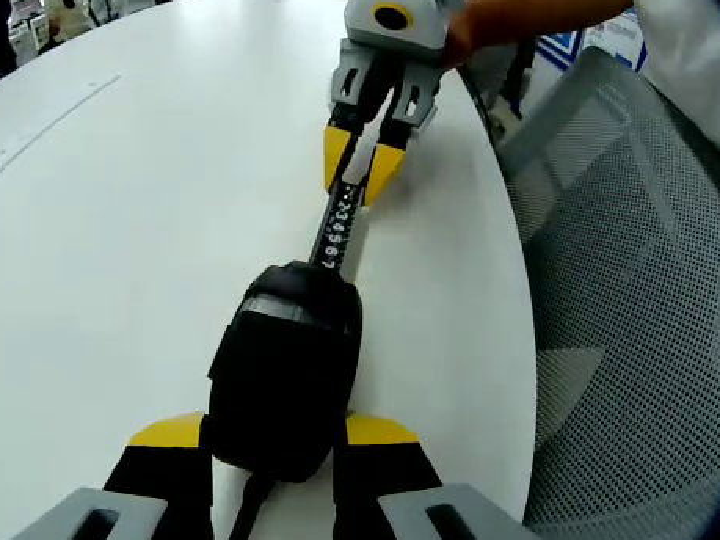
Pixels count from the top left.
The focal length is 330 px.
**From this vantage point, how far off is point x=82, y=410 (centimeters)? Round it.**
13

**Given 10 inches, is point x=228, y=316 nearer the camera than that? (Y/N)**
Y

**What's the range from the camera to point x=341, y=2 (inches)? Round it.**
40

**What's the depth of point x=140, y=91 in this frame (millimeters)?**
337

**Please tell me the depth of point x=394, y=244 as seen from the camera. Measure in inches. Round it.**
10

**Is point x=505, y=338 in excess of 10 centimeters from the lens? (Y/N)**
Y

